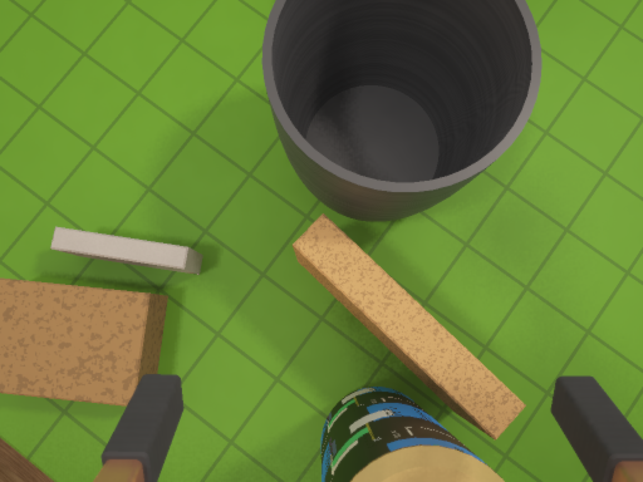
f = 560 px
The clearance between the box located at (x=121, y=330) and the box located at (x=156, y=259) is 13 millimeters.
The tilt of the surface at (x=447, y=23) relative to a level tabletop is 88°.
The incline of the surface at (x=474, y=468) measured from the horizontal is 45°.
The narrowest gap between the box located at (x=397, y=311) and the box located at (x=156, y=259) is 48 millimeters.
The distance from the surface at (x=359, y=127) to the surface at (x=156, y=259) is 121 millimeters.
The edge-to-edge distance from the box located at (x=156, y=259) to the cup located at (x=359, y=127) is 58 millimeters.
